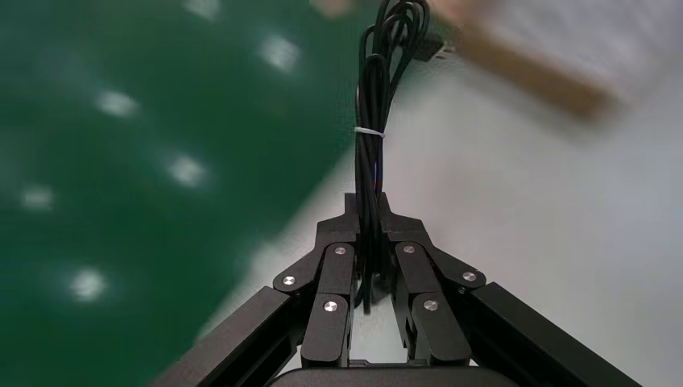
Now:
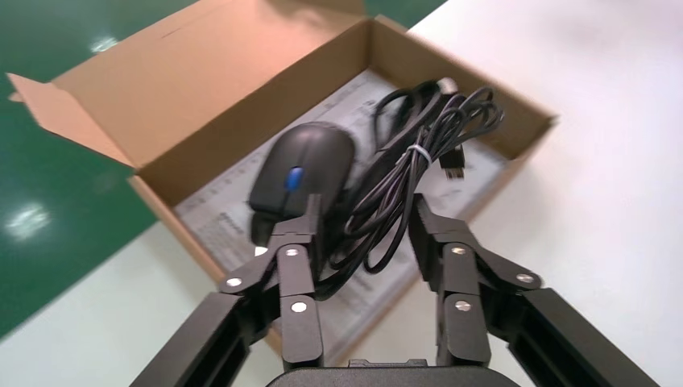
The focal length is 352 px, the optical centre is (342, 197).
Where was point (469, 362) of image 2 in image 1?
on the gripper
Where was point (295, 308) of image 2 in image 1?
on the gripper
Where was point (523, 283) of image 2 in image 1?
on the gripper
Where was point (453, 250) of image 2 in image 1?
on the gripper
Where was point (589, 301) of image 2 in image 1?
out of view
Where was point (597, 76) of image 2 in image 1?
out of view
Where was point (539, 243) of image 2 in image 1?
out of view
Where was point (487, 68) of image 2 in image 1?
out of view
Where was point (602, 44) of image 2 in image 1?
out of view
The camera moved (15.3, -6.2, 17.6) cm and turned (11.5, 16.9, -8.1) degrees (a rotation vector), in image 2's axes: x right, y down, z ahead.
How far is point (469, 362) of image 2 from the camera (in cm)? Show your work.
Match in image 1: it moves with the camera, so can't triangulate
Depth by eye: about 7.8 cm
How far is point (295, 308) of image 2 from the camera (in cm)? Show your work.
Match in image 1: it moves with the camera, so can't triangulate
Depth by eye: about 9.3 cm
